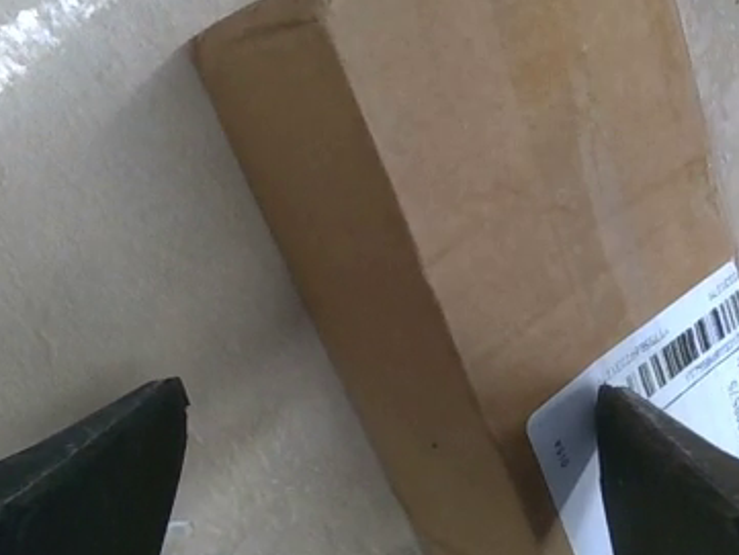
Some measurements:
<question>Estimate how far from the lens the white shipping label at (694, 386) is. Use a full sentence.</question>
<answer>Seen from the camera, the white shipping label at (694, 386) lies at a depth of 6.4 inches.</answer>
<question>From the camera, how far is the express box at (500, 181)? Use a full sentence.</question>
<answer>Looking through the camera, the express box at (500, 181) is about 5.2 inches away.</answer>
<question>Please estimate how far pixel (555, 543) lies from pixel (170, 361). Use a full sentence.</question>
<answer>The real-world distance between pixel (555, 543) and pixel (170, 361) is approximately 3.6 inches.</answer>
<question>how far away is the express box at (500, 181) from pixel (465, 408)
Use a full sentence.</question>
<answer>Between pixel (465, 408) and the express box at (500, 181), the distance is 1.6 inches.</answer>
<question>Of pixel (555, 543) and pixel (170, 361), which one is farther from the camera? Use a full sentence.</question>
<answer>Between pixel (555, 543) and pixel (170, 361), the one that lies farther from the camera is pixel (170, 361).</answer>
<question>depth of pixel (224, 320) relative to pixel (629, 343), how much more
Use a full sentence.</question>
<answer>Depth-wise, pixel (224, 320) exceeds pixel (629, 343) by 1.4 inches.</answer>
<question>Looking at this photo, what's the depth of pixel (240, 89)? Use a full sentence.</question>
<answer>Looking through the camera, pixel (240, 89) is about 6.1 inches away.</answer>
